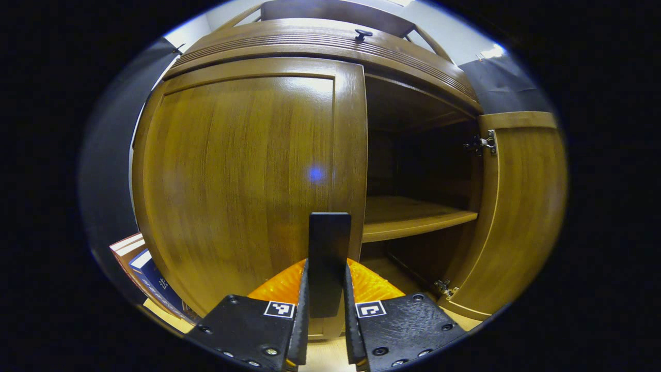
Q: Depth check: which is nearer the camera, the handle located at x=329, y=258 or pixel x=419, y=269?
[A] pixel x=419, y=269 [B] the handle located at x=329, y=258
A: [B] the handle located at x=329, y=258
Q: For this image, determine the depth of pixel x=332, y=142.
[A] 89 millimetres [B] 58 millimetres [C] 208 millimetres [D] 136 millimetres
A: [D] 136 millimetres
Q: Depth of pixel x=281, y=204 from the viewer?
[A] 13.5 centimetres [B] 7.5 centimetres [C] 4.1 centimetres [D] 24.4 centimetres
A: [A] 13.5 centimetres
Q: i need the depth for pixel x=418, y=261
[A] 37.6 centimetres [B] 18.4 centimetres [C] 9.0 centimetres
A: [A] 37.6 centimetres
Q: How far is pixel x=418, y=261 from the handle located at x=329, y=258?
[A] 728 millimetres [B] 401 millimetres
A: [B] 401 millimetres
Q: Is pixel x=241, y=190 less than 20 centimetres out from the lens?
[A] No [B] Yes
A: [B] Yes
